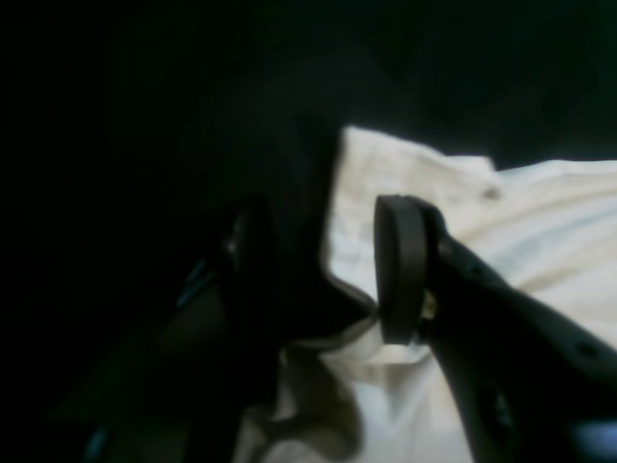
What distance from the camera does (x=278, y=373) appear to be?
12.5 centimetres

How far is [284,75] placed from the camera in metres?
0.141

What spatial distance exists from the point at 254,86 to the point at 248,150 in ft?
0.084

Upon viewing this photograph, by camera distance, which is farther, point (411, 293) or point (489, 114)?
point (489, 114)

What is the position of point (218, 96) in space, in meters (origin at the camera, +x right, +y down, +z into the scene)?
(-0.034, -0.051, 0.134)

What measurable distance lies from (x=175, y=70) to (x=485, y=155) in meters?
0.139

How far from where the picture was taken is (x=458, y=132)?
6.31 inches

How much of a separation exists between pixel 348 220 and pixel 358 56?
0.235 feet

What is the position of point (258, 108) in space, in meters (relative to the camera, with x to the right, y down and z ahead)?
(-0.019, -0.048, 0.138)

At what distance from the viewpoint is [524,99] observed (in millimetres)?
170

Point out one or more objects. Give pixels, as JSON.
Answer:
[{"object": "shirt", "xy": [554, 257]}]

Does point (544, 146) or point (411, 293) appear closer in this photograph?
point (411, 293)

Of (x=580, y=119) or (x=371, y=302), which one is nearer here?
(x=371, y=302)

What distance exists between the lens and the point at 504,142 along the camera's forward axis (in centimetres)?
16.6

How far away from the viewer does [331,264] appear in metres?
0.133

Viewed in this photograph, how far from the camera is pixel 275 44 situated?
14.1 centimetres

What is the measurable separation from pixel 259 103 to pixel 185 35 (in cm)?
3.6

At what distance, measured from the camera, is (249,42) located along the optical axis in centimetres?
13.9
